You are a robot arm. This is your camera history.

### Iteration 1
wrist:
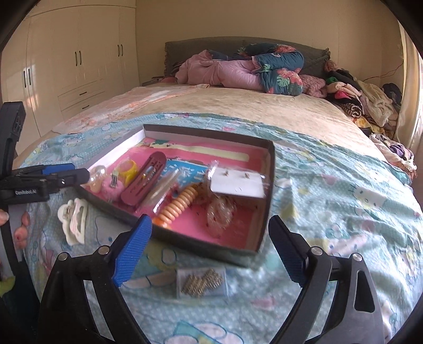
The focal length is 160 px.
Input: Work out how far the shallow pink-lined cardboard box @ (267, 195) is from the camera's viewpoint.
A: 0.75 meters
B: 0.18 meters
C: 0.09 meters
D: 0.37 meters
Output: B

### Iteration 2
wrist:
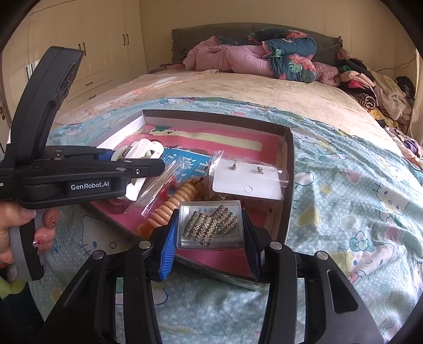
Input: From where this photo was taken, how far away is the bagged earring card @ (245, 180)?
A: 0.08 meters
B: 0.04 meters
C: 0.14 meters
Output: C
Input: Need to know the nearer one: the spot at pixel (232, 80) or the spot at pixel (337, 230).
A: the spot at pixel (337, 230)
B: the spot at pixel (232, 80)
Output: A
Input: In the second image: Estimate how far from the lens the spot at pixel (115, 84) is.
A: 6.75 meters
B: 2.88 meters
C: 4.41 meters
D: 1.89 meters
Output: D
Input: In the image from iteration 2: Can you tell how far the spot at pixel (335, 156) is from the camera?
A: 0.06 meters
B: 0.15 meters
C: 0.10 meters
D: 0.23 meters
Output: D
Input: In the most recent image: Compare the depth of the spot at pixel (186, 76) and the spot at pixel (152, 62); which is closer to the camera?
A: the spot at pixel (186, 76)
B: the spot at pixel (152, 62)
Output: A
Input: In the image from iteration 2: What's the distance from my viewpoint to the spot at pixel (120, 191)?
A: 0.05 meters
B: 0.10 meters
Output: B
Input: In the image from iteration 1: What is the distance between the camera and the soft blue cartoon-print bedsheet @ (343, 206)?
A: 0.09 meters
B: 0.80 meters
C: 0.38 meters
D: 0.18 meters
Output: D
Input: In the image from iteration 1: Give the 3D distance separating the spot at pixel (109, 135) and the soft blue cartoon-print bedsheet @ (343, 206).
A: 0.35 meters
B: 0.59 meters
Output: B
